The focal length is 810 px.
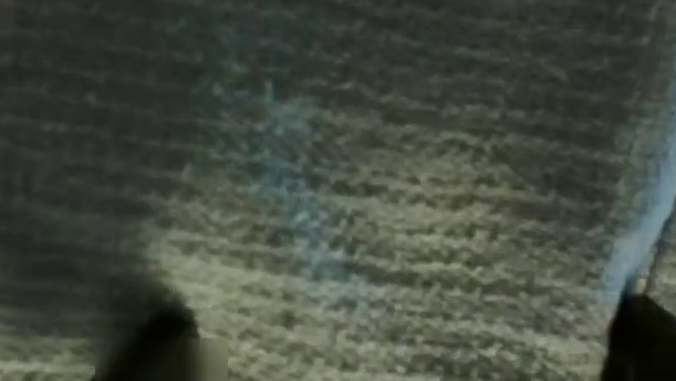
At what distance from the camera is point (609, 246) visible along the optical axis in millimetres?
159

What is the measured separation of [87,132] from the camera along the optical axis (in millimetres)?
137

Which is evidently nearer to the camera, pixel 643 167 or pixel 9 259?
pixel 9 259

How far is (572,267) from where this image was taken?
15.8 centimetres

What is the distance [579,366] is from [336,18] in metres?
0.080

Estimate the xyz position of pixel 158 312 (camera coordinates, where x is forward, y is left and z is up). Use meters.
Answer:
(0.142, 0.032, -0.022)

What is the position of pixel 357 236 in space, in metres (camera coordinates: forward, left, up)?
(0.149, -0.003, -0.008)

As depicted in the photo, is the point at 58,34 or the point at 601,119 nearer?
the point at 58,34

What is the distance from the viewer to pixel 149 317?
0.143 m

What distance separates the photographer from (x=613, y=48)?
15.4cm

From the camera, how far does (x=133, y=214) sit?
141 mm

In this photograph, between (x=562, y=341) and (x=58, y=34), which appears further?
(x=562, y=341)

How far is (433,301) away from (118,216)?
6.0 centimetres

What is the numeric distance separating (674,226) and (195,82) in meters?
0.096

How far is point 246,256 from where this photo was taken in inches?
5.74

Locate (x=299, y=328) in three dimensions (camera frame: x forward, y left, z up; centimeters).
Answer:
(15.0, 0.7, -2.6)

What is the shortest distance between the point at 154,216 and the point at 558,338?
79mm

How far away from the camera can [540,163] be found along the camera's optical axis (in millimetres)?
154

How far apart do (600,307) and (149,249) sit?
84 millimetres

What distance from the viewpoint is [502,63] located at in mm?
151

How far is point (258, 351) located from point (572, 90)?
7.4cm
